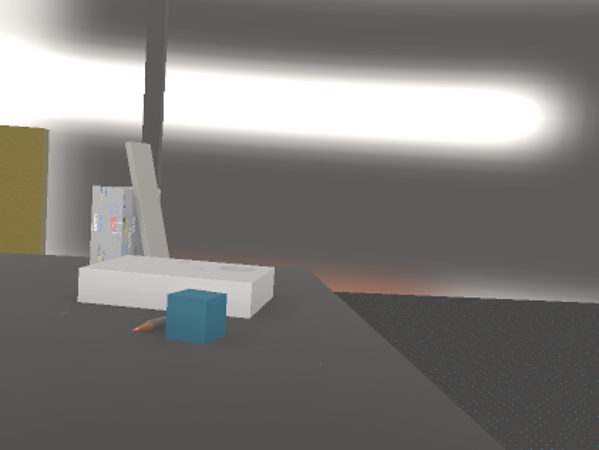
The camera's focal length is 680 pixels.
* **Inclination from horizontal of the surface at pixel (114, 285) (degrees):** 90
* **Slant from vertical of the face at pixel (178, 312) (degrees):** 0
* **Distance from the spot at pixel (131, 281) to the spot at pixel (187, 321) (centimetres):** 14.8
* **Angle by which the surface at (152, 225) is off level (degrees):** 76
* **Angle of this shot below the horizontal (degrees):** 4
